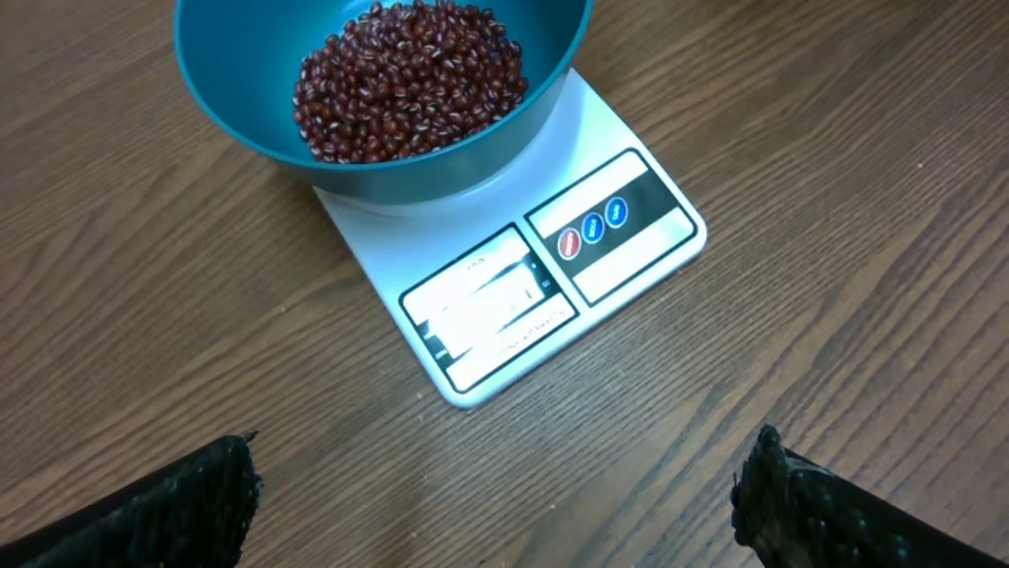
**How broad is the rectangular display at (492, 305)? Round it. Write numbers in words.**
Seven centimetres

